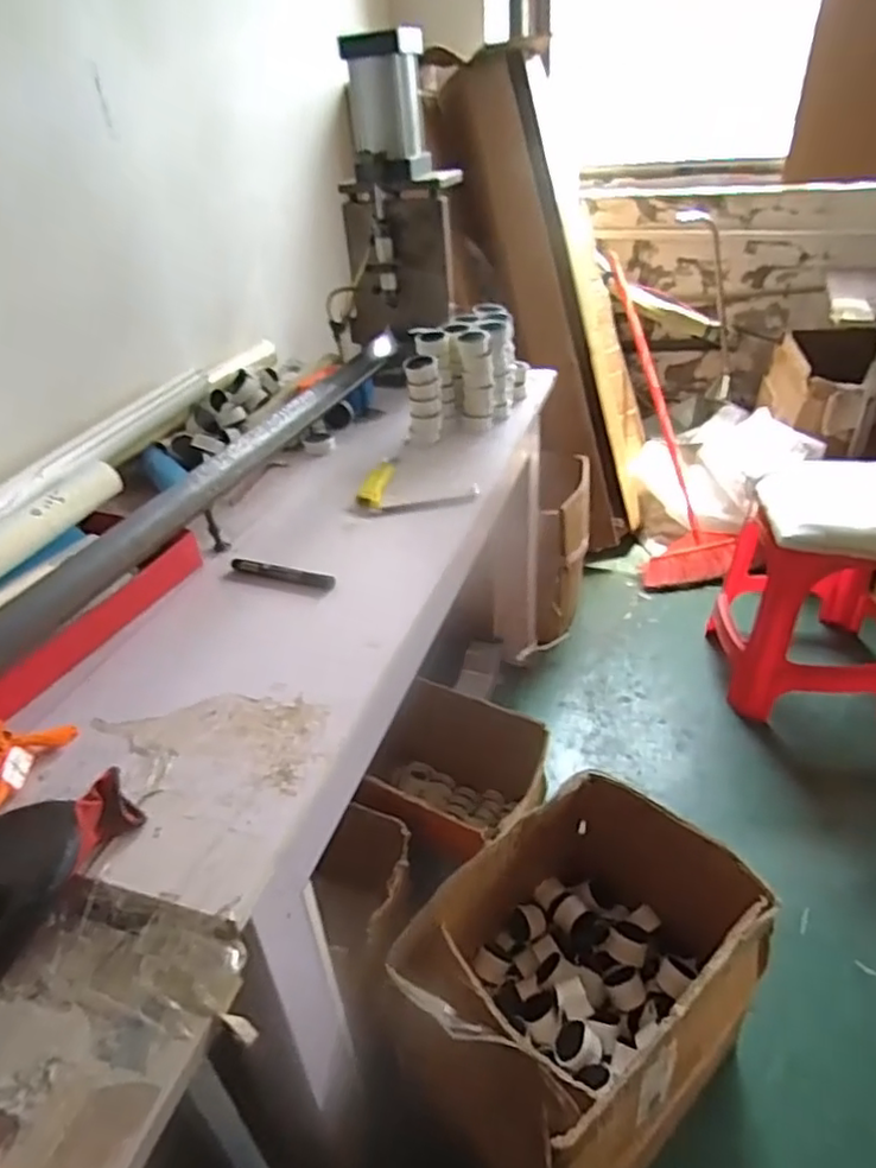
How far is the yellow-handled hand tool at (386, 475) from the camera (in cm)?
107.6
